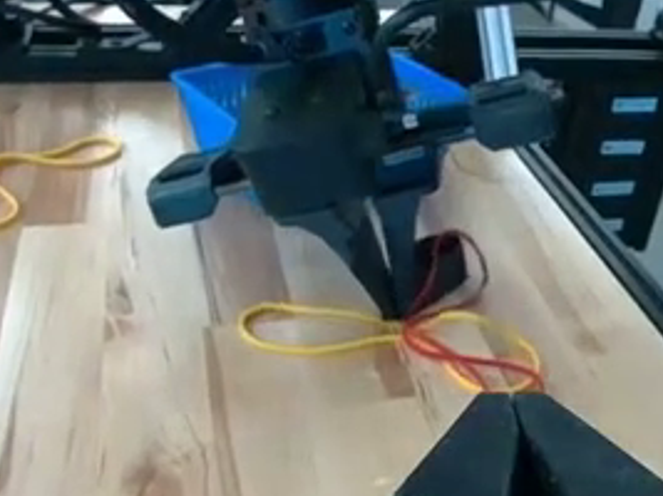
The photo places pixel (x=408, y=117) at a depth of 35 centimeters.
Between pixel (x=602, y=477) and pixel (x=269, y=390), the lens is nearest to pixel (x=602, y=477).
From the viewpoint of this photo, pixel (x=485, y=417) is 9 centimeters away.
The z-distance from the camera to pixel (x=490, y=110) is 33 centimeters.
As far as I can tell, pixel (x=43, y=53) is 63 centimeters from the camera.
